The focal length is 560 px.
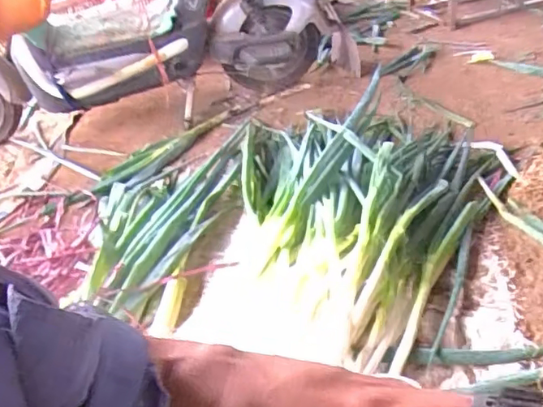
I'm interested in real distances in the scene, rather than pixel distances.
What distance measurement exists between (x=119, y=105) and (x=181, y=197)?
757 mm

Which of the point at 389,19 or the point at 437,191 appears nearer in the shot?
the point at 437,191

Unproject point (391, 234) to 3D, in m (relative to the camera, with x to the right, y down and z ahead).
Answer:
(0.216, 0.055, 0.993)

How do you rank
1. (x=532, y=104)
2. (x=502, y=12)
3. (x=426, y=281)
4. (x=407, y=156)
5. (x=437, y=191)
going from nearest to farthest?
(x=426, y=281), (x=437, y=191), (x=407, y=156), (x=532, y=104), (x=502, y=12)

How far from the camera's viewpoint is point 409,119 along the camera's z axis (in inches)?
63.64

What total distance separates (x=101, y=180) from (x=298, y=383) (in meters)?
1.430

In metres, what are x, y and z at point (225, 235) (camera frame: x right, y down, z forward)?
(-0.105, 0.072, 1.275)

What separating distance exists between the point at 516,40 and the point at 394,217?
4.124ft

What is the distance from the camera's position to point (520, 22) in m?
2.162

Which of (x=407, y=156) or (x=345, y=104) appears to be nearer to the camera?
(x=407, y=156)

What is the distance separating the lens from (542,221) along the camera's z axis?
1109 mm

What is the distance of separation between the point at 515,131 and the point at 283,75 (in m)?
0.860

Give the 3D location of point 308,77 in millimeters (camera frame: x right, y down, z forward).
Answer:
(140, -482, 2089)

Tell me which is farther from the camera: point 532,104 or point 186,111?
point 186,111

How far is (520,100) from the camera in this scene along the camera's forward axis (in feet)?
5.277

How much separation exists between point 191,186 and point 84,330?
1.212 meters

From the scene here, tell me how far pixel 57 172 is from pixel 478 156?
120.8 cm

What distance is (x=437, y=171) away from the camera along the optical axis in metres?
1.287

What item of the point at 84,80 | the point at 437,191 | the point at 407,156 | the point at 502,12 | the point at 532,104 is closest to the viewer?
the point at 437,191

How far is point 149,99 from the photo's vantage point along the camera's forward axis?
76.76 inches

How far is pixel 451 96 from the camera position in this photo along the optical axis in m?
1.810

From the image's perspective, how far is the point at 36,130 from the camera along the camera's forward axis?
6.730 feet

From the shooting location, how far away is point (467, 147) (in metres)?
1.414
